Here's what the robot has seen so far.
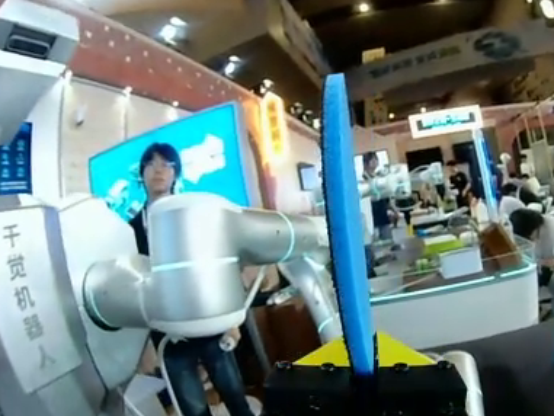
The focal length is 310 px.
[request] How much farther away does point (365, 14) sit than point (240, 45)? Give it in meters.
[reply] 0.83 m
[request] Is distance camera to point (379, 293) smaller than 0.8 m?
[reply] nope
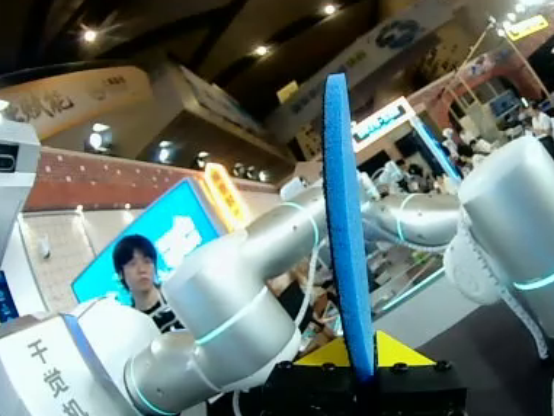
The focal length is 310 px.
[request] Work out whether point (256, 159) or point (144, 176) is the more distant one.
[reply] point (256, 159)
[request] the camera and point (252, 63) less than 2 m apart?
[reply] nope
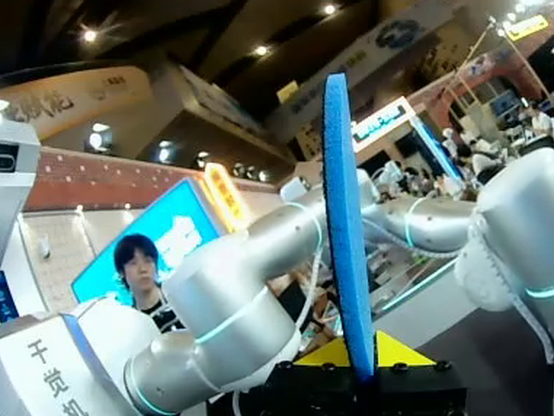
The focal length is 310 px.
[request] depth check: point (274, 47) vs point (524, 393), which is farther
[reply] point (274, 47)
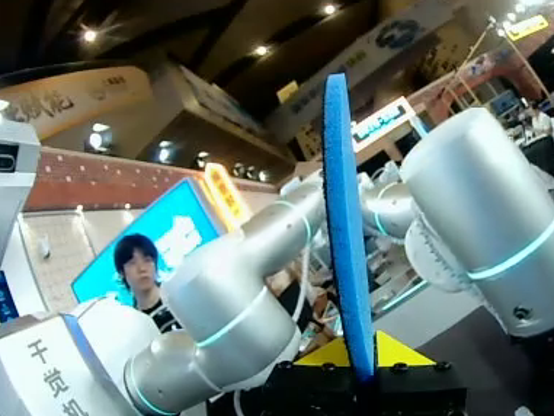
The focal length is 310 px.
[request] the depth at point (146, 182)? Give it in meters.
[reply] 4.01 m
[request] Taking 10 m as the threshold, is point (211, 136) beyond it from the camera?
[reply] nope
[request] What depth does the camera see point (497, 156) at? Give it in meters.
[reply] 0.17 m
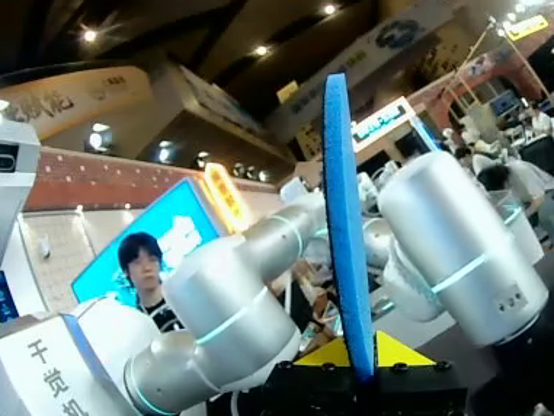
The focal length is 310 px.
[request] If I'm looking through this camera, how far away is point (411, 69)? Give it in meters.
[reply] 6.05 m
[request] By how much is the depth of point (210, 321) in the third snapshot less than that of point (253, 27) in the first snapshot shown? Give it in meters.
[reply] 3.86 m
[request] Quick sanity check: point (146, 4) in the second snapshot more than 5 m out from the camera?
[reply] nope
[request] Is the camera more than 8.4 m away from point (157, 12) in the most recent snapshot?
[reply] nope
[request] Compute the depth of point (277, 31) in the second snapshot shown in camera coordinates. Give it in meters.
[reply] 5.45 m
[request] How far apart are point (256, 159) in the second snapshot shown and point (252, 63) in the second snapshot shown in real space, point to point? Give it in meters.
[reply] 2.09 m
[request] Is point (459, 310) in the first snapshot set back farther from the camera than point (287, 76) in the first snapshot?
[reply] nope
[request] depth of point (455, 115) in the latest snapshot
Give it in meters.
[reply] 5.50 m
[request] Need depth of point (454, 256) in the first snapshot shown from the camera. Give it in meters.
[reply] 1.24 m
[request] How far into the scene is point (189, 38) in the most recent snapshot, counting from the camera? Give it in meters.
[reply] 4.52 m
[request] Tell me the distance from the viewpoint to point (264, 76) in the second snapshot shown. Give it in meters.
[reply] 6.43 m
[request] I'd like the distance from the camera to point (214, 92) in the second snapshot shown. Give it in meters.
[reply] 5.77 m
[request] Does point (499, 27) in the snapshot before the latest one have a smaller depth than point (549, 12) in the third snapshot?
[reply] nope
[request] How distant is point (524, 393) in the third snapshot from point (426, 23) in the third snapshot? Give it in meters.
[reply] 6.94 m
